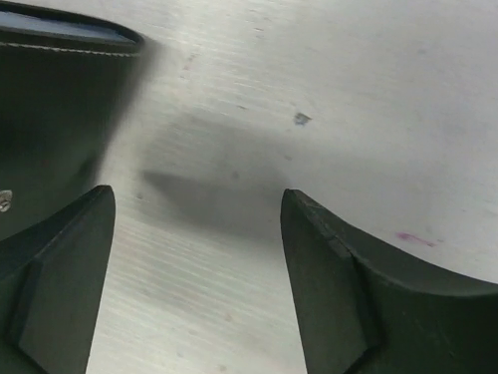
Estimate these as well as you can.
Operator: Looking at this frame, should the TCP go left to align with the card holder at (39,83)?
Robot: Yes
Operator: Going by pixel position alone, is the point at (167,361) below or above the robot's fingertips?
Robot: Below
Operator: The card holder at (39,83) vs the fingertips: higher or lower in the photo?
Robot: Higher
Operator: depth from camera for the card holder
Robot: 117 mm
